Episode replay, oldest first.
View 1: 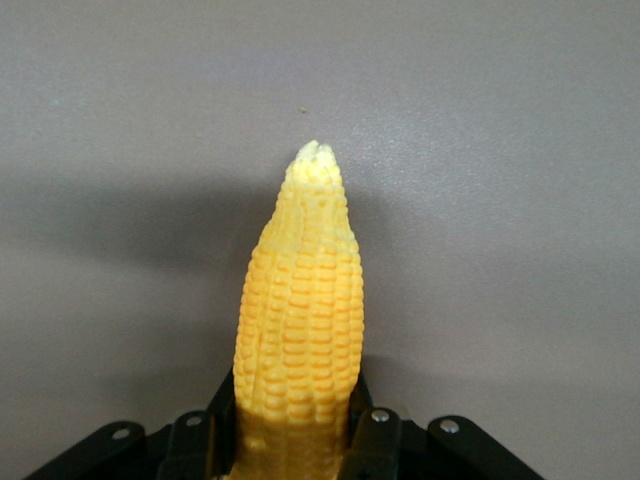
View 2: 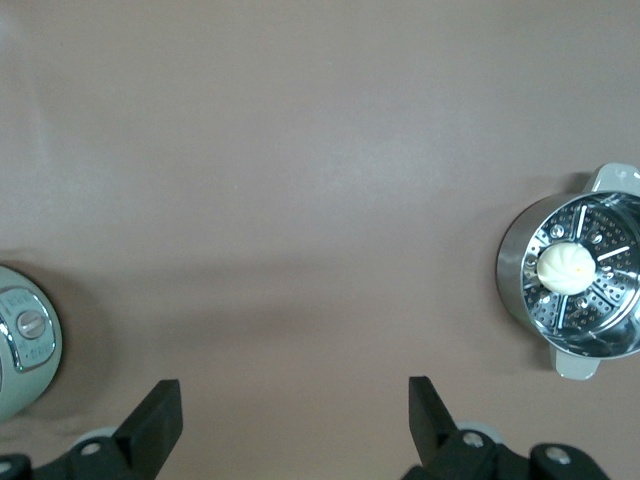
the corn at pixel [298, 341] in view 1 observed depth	11.8 centimeters
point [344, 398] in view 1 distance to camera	12.4 centimeters
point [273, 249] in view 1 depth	12.4 centimeters
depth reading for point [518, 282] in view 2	55.2 centimeters
